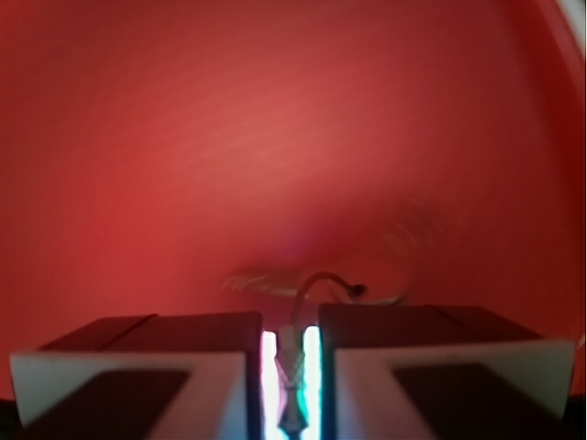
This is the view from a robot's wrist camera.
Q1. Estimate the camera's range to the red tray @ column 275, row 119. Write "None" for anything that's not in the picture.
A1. approx. 11.3 cm

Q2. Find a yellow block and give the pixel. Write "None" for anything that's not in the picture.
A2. None

